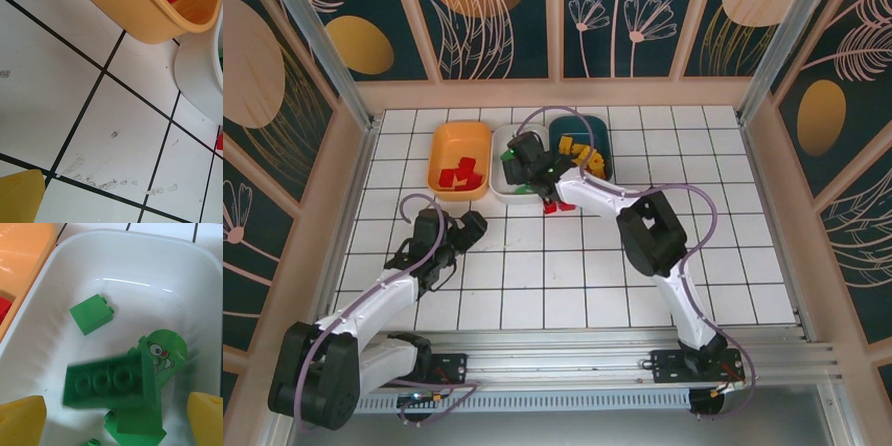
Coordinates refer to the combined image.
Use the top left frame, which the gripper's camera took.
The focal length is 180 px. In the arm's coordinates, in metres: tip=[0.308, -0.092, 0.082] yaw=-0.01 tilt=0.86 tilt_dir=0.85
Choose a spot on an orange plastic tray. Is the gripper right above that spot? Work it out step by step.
Orange plastic tray: pixel (146, 28)
Where the gripper would land: (79, 164)
Error right in the image ≈ 0.045 m
Error up in the image ≈ 0.123 m
Image right, in the arm's axes = (cos(yaw), sin(yaw)) = (cos(-0.01), sin(-0.01)) = (1.000, -0.010)
Image up, in the arm's axes = (-sin(yaw), cos(yaw)) = (0.010, 1.000)
Move = error right × image right + error up × image up = 0.045 × (1.000, -0.010) + 0.123 × (0.010, 1.000) = (0.046, 0.123) m
New position = tip + move = (0.308, -0.092) + (0.046, 0.123) = (0.354, 0.031) m
Distance to move = √(0.046² + 0.123²) = 0.131 m
Lined up (within 0.02 m)? 0.131 ≥ 0.02, so no
